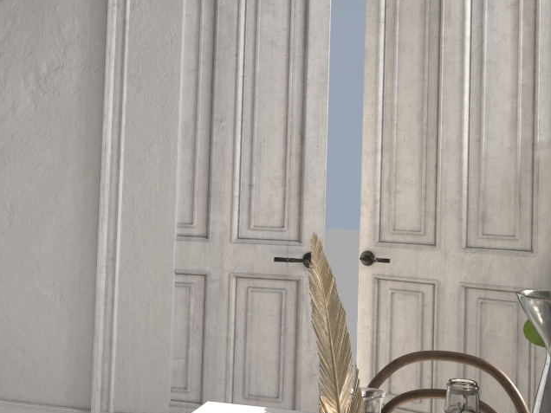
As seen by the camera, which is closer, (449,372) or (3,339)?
(449,372)

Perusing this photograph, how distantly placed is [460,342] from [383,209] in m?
0.79

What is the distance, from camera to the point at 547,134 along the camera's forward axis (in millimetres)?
3582

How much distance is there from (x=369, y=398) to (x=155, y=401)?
3.17 m

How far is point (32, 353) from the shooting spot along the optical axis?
4.21 meters

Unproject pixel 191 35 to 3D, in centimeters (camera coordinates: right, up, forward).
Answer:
(-45, 91, 404)

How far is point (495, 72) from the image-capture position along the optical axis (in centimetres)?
376

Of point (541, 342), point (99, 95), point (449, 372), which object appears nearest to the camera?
point (541, 342)

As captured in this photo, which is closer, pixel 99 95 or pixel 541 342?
pixel 541 342

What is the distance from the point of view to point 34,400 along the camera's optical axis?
4203mm

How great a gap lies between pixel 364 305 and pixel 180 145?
130cm

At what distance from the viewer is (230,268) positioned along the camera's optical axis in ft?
13.0

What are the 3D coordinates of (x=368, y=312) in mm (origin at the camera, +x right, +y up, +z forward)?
(497, -564, 4152)

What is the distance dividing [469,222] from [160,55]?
181 centimetres

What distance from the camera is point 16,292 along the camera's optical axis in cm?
424

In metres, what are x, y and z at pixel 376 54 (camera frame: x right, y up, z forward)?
(0.55, 0.83, 4.14)

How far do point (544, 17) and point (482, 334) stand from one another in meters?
1.54

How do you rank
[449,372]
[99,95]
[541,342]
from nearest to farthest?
[541,342], [449,372], [99,95]

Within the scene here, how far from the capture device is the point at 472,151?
12.6ft

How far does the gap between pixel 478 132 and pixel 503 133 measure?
13cm

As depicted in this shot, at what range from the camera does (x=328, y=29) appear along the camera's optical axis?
3.84 meters

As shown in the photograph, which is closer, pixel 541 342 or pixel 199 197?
pixel 541 342

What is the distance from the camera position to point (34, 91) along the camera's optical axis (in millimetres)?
4223
